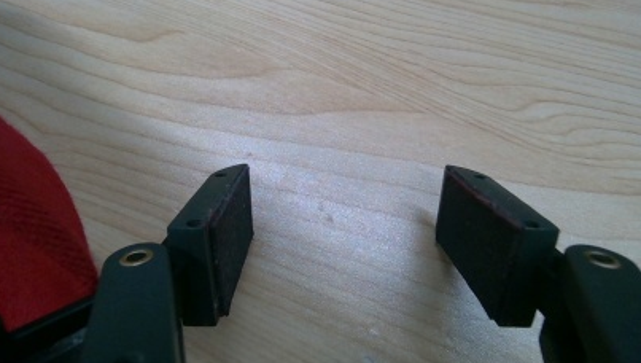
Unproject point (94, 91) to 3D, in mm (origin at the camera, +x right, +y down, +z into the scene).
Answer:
(-89, -35, 134)

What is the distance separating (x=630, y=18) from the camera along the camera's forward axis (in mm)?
157

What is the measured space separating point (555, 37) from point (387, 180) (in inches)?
4.25

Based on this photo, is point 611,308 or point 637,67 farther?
point 637,67

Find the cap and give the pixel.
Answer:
(26, 220)

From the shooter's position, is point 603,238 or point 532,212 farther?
point 603,238

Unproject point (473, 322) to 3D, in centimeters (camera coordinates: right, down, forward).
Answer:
(4.3, 3.9, 9.7)

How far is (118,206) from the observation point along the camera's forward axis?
11.2cm

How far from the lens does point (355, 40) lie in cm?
14.8

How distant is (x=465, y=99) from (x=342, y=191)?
0.063 m

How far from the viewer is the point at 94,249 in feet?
0.346

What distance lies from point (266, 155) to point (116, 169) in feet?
0.169

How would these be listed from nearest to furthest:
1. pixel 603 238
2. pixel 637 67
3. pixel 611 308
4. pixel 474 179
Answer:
pixel 611 308 → pixel 474 179 → pixel 603 238 → pixel 637 67

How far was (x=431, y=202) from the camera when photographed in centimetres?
11.4

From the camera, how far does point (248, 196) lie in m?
0.096

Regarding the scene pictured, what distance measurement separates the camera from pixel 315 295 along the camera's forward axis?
0.327 ft

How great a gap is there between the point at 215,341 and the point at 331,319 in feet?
0.106

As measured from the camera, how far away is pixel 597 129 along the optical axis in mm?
129
